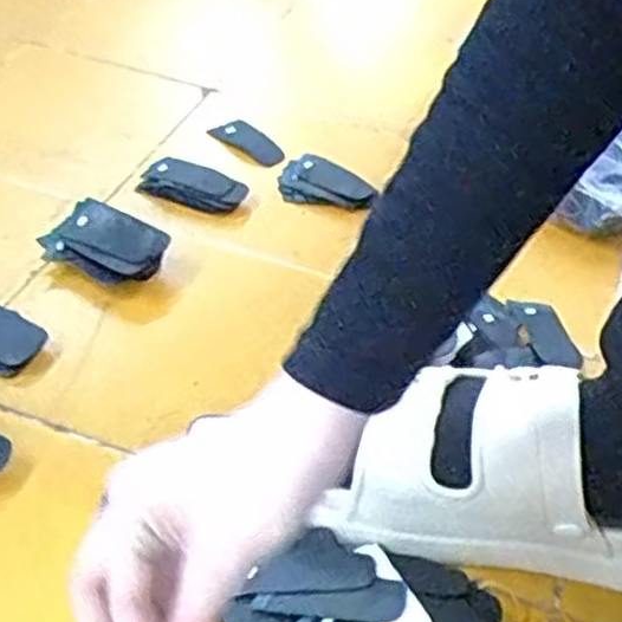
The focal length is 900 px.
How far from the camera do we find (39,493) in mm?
519

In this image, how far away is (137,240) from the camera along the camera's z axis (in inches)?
24.82

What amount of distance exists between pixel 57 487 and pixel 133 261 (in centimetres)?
17.3

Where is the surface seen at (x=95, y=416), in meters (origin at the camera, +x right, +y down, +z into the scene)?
(-0.132, 0.065, 0.560)

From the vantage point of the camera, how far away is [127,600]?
0.349 meters

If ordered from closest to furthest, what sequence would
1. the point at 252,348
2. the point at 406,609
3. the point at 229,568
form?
the point at 229,568
the point at 406,609
the point at 252,348

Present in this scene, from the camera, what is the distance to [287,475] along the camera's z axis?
0.348 m

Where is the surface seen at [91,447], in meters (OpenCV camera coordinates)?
(-0.131, 0.081, 0.544)

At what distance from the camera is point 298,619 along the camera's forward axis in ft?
1.469

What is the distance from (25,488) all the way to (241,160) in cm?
34.8

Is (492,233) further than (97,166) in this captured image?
No

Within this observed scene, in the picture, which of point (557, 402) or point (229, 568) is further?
point (557, 402)

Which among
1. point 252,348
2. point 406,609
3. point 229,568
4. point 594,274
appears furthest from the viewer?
point 594,274

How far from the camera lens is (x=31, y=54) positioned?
861mm

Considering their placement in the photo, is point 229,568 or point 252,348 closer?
point 229,568

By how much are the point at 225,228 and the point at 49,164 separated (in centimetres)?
16.4

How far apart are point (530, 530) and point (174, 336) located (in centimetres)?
27.1

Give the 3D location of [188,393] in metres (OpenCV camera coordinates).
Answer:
(-0.078, 0.052, 0.581)

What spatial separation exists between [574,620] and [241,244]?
35.7cm

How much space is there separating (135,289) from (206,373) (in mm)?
90

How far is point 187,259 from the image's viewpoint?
2.181 feet

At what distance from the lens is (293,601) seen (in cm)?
45.5

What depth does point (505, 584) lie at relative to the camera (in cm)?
49.4
